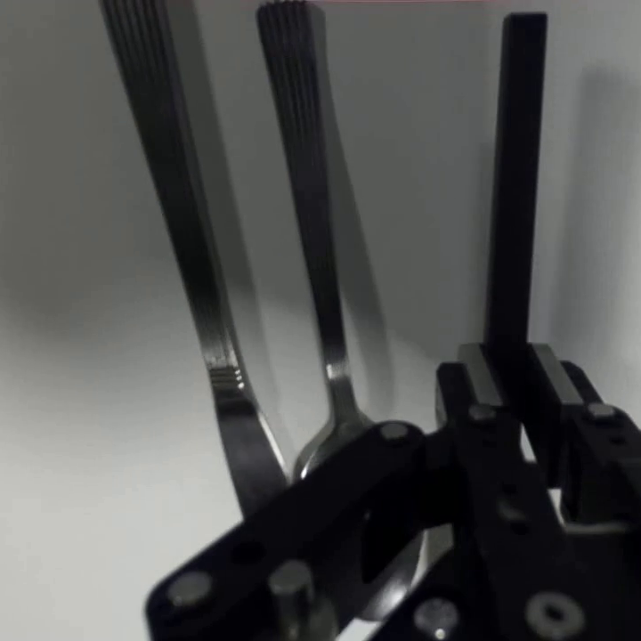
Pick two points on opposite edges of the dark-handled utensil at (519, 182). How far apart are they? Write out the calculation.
Real span ≈ 1.1 cm
Opposite edges: (493, 181), (537, 184)
Span in the image = √((537 − 493)² + (184 − 181)²) = 44 px
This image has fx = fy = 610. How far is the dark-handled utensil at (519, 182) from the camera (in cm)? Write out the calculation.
Distance = focal length × real span ÷ span in the image = 610 × 1.1 ÷ 44 = 15.2 cm
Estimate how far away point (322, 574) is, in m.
0.095
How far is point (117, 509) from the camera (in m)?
0.213
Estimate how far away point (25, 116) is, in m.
0.169
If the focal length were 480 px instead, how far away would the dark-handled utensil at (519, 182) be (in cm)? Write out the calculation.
Distance = focal length × real span ÷ span in the image = 480 × 1.1 ÷ 44 = 12.0 cm
